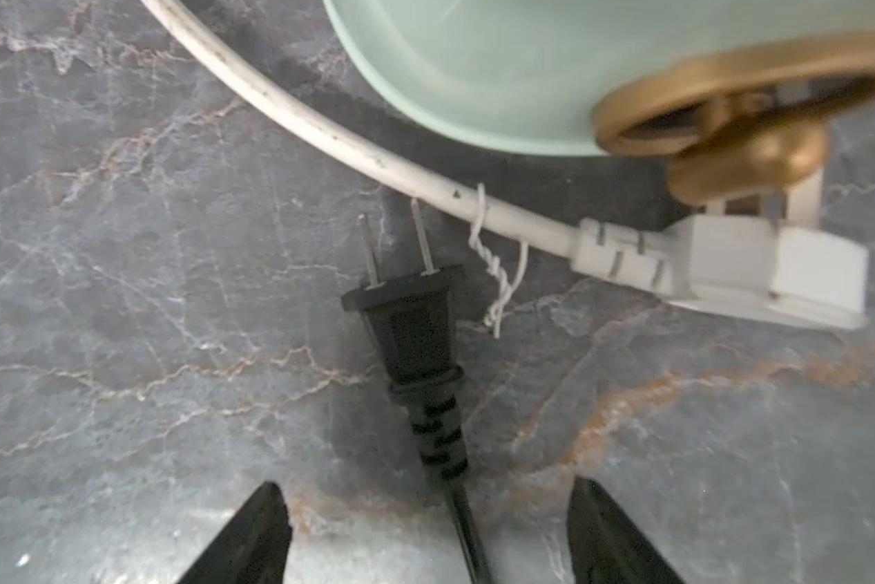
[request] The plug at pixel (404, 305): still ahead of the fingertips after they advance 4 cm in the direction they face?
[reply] Nope.
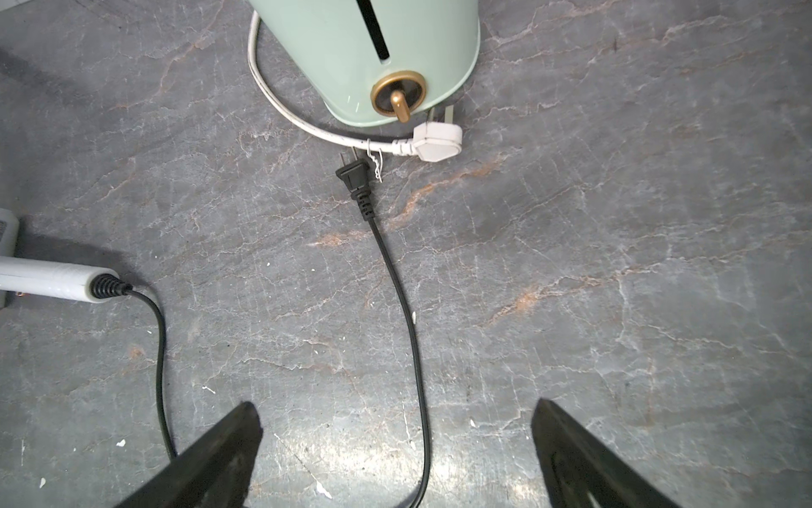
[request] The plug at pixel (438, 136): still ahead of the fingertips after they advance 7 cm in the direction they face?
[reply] Yep.
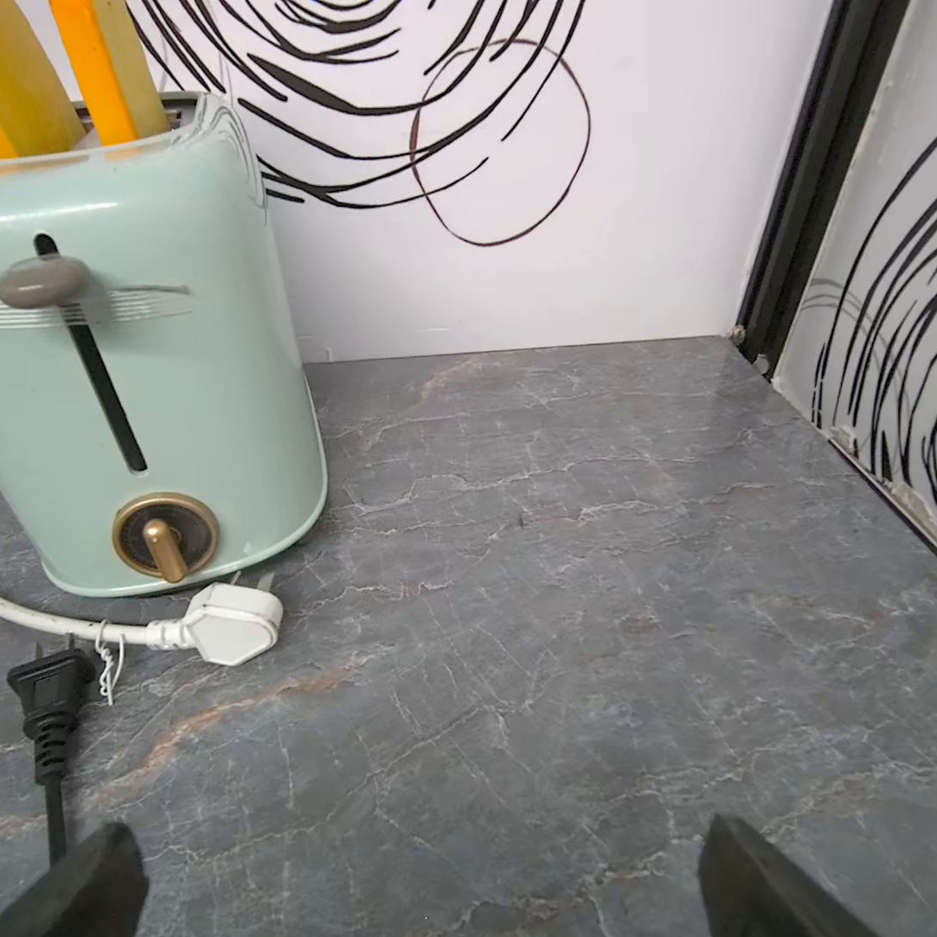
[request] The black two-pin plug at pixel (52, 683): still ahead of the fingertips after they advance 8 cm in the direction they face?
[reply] Yep.
